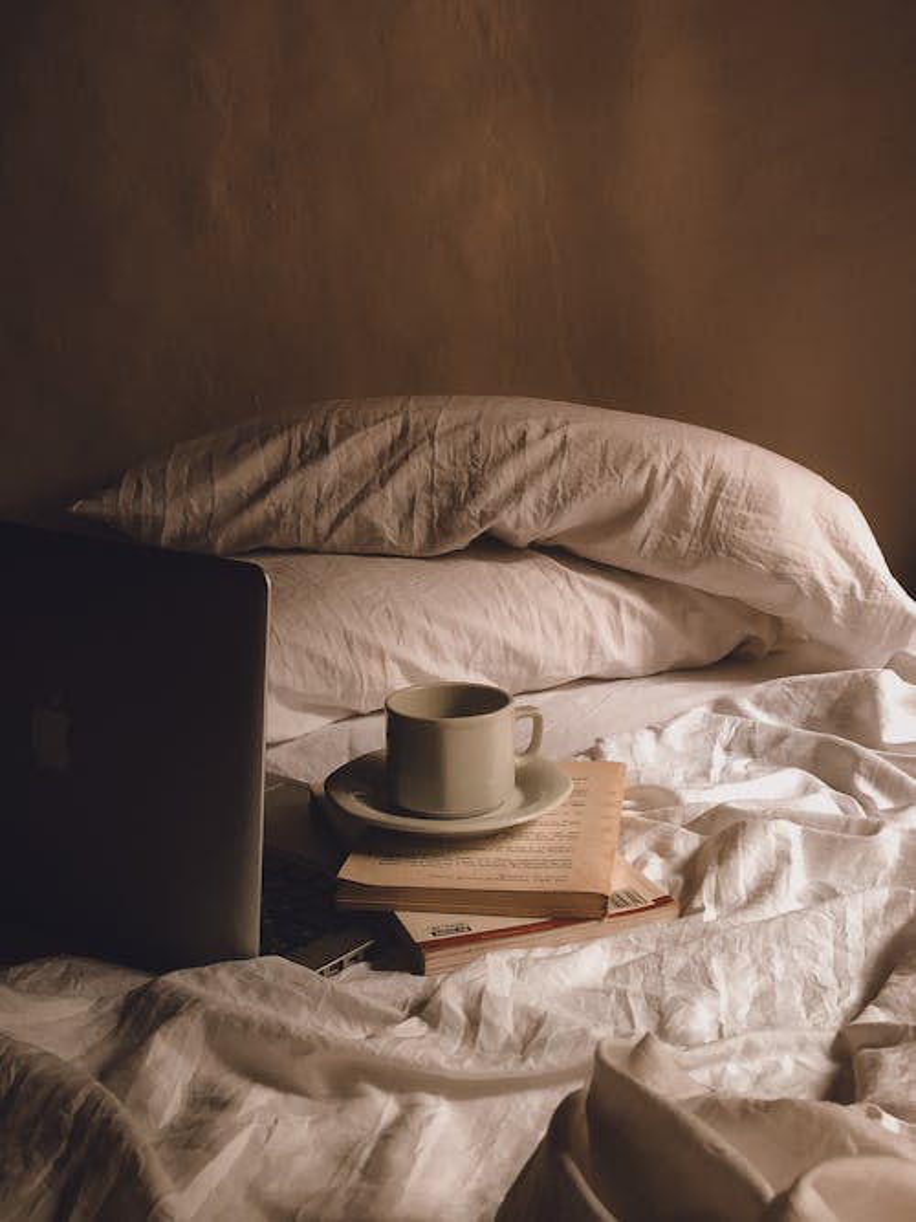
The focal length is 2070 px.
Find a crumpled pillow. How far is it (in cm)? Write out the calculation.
Pixel: (477, 627)
Opposite edges: (272, 634), (770, 616)
Size in the image = √((770 - 272)² + (634 - 616)²) = 498 px
Physical size ≈ 42.0 cm
Distance = focal length · physical size / size in the image = 2070 · 42.0 / 498 = 174.6 cm
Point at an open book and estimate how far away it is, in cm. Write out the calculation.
Pixel: (502, 860)
Opposite edges: (338, 900), (616, 834)
Size in the image = √((616 - 338)² + (900 - 834)²) = 286 px
Physical size ≈ 17.9 cm
Distance = focal length · physical size / size in the image = 2070 · 17.9 / 286 = 129.6 cm
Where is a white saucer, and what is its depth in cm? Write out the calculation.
Pixel: (508, 814)
Opposite edges: (327, 796), (565, 799)
Size in the image = √((565 - 327)² + (799 - 796)²) = 238 px
Physical size ≈ 15.9 cm
Distance = focal length · physical size / size in the image = 2070 · 15.9 / 238 = 138.3 cm
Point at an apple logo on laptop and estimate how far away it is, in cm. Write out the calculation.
Pixel: (50, 735)
Opposite edges: (50, 698), (52, 770)
Size in the image = √((52 - 50)² + (770 - 698)²) = 72 px
Physical size ≈ 4.3 cm
Distance = focal length · physical size / size in the image = 2070 · 4.3 / 72 = 123.6 cm
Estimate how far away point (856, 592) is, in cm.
181.5
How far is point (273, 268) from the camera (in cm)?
233.5
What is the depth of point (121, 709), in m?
1.215
